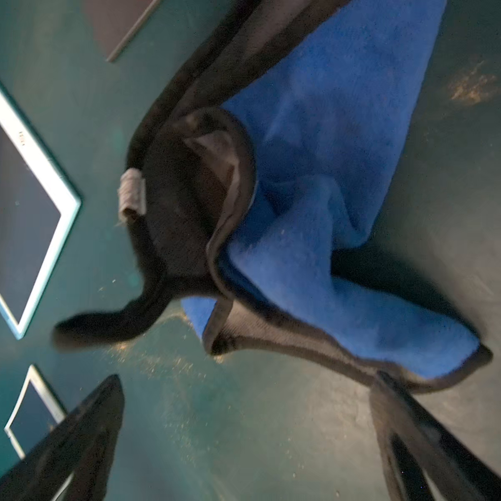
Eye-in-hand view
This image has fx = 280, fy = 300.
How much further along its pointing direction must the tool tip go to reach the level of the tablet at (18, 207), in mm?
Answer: Close to 238 mm.
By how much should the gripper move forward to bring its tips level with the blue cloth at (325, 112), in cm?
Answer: 9.9 cm along the approach axis.
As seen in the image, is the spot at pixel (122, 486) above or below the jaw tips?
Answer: The spot at pixel (122, 486) appears below the jaw tips in the image.
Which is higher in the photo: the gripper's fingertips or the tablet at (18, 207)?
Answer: The tablet at (18, 207) is higher in the photo.
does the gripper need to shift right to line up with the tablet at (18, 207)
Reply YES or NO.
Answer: NO
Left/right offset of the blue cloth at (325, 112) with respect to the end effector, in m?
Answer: Looks like 0.044 m right.
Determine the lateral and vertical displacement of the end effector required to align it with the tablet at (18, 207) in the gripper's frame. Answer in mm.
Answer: It's 259 mm left and 30 mm down.
